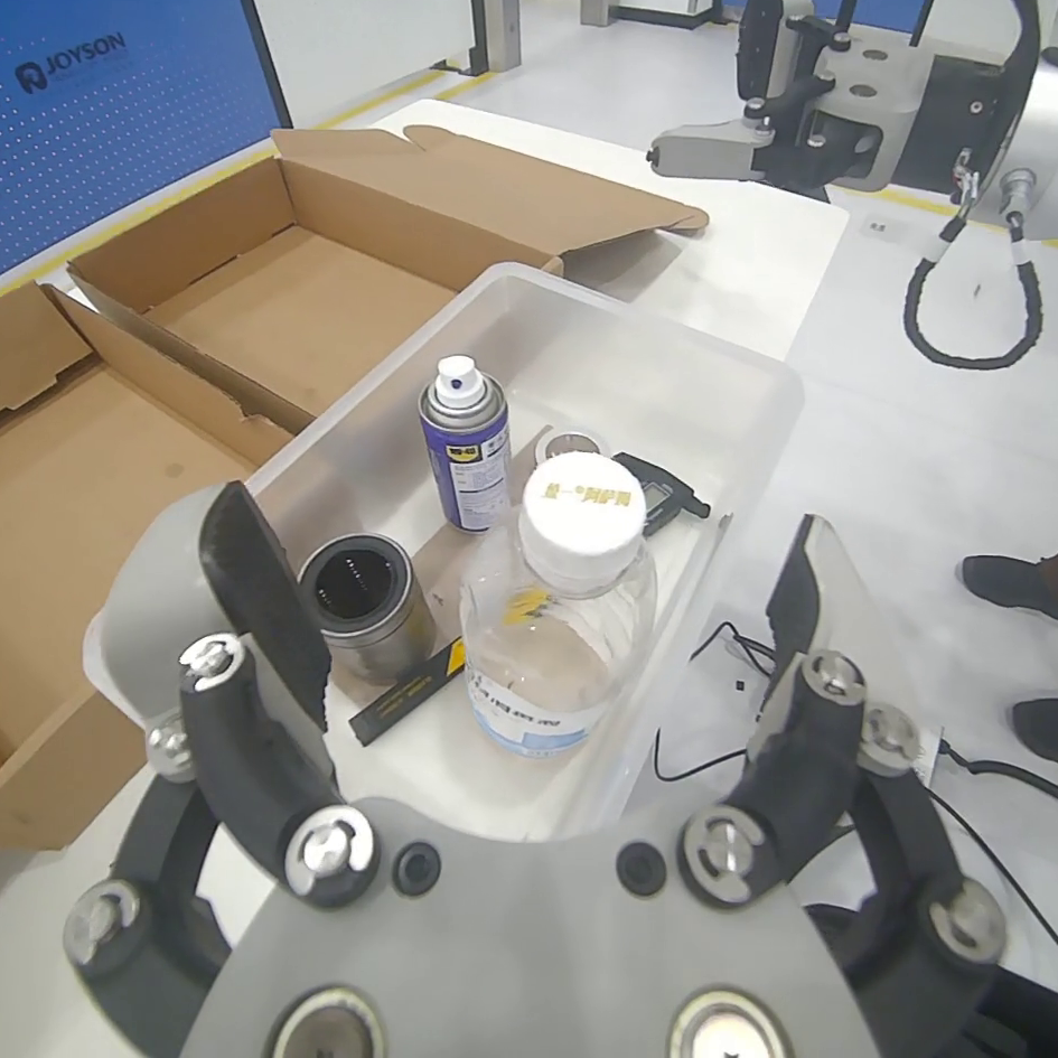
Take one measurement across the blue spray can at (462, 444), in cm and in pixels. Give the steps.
Physical size: about 4.3 cm
Opposite edges: (427, 454), (509, 433)
Size in pixels = sqrt((509 - 427)^2 + (454 - 433)^2) = 85 px
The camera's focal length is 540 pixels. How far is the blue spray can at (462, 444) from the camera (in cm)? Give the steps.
Distance from the camera = focal length * physical size / size in pixels = 540 * 4.3 / 85 = 27.3 cm
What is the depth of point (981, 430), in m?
1.343
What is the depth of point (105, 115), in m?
1.791
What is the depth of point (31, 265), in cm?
182.6
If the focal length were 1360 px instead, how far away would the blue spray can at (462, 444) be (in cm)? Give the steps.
Distance from the camera = focal length * physical size / size in pixels = 1360 * 4.3 / 85 = 68.8 cm
